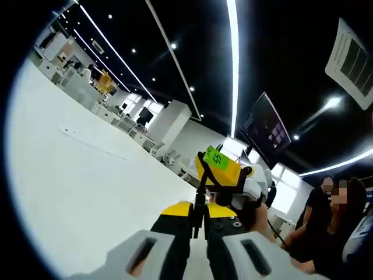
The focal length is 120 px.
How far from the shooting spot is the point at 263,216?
0.168 m

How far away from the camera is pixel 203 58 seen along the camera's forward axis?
226.7cm

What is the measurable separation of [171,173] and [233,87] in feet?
6.968

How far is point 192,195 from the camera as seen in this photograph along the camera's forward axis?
56.7 cm

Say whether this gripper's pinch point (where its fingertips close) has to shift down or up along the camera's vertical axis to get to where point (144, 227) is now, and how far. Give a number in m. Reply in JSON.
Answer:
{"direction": "down", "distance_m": 0.089}

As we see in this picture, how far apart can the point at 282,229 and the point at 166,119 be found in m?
5.486

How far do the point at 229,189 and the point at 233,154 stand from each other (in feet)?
15.549

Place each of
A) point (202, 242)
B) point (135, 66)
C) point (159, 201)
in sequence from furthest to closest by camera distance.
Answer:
point (135, 66) → point (159, 201) → point (202, 242)

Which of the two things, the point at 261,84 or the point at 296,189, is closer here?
the point at 261,84

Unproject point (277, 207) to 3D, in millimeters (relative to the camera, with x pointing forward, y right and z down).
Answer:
(3257, 2945, 2323)

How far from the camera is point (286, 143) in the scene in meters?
0.895

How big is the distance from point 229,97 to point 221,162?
325.2 centimetres

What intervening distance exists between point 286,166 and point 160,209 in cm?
502.8

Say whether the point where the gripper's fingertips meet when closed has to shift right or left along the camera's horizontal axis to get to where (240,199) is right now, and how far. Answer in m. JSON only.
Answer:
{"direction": "right", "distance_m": 0.064}

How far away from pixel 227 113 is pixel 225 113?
10.8 centimetres

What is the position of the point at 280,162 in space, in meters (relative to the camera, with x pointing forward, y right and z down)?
(3.861, 3.234, 0.725)

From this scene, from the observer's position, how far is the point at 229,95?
295.5 cm

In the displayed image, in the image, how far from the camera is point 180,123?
14.633 feet

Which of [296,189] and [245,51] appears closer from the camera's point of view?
[245,51]

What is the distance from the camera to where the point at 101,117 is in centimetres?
170.9

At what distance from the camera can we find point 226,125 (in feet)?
14.347

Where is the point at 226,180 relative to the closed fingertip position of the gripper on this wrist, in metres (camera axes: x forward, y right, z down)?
(0.008, 0.037, -0.009)

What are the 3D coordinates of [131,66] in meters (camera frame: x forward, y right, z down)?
(3.963, -2.765, -3.275)

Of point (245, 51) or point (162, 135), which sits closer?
point (245, 51)

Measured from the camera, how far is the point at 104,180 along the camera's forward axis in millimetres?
193

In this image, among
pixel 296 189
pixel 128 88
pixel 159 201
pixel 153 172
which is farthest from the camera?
pixel 128 88

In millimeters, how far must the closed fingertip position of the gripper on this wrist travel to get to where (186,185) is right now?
577
